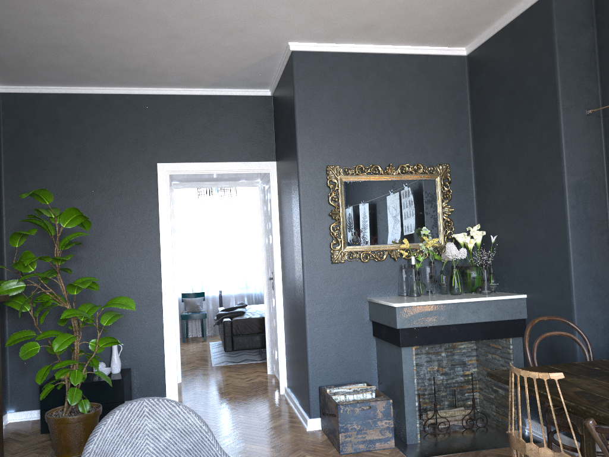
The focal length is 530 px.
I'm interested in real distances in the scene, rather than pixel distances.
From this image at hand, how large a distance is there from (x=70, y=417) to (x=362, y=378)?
213 cm

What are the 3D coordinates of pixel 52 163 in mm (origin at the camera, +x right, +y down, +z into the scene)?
(-2316, -675, 4838)

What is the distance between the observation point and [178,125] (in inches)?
200

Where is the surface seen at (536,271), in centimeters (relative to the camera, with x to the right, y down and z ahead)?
(161, 24, 365)

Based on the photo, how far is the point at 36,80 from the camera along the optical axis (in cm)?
466

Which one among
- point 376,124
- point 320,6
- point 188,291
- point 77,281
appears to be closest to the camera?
point 320,6

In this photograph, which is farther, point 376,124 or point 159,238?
point 159,238

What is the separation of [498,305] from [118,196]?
3.45 metres

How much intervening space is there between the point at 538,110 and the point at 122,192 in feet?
11.8

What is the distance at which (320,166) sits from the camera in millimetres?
4157

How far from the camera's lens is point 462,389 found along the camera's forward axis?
14.0 feet

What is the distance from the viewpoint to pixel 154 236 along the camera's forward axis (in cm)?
499

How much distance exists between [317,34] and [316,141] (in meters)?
0.80

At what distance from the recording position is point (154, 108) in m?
5.05

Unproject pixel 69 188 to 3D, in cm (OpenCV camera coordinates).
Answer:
(-216, -44, 486)

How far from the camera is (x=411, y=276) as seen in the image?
4.07 metres

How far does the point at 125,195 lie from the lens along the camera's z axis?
16.2ft

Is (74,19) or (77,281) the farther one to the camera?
(77,281)

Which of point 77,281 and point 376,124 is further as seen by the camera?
point 376,124

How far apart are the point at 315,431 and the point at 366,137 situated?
7.62ft

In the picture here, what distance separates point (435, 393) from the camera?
4.21 m

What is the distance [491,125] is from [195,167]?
2683mm

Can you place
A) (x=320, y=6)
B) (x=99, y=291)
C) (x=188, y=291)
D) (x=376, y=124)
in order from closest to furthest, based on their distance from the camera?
(x=320, y=6)
(x=376, y=124)
(x=99, y=291)
(x=188, y=291)
